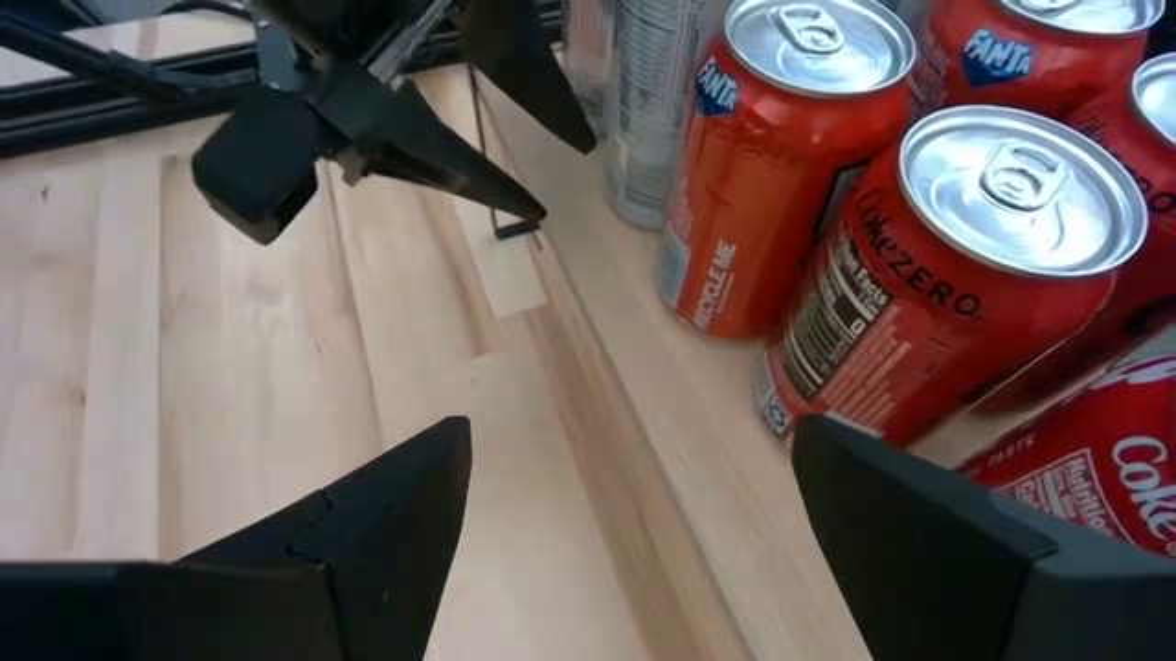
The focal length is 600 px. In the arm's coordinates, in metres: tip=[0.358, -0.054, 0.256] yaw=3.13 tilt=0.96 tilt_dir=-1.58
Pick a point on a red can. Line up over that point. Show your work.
Red can: at (989, 228)
Going straight down, the gripper lands at: (607, 637)
Gap right in the picture ≈ 0.080 m
Gap up in the picture ≈ 0.049 m
Picture right, in the arm's axes = (cos(yaw), sin(yaw)) = (cos(3.13), sin(3.13)) = (-1.000, 0.012)
Picture up, in the arm's axes = (-sin(yaw), cos(yaw)) = (-0.012, -1.000)
Move = gap right * picture right + gap up * picture up = 0.080 * (-1.000, 0.012) + 0.049 * (-0.012, -1.000) = (-0.081, -0.048) m
Target = tip + move = (0.358, -0.054) + (-0.081, -0.048) = (0.277, -0.102) m
Length of the move = sqrt((-0.081)^2 + (-0.048)^2) = 0.094 m
Lined up before the move (within 0.02 m)? 0.094 >= 0.02, so no
